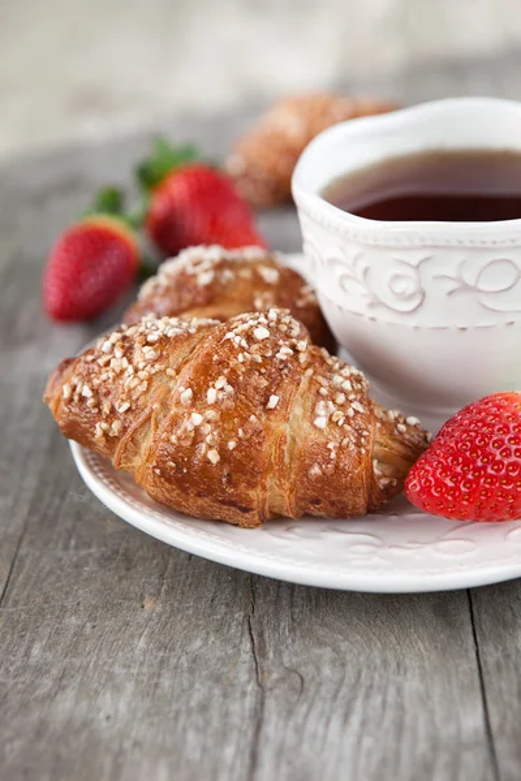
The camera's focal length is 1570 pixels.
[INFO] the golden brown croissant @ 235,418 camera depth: 16.3 inches
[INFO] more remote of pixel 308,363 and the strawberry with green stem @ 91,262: The strawberry with green stem @ 91,262
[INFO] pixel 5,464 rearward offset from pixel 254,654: 3.3 inches
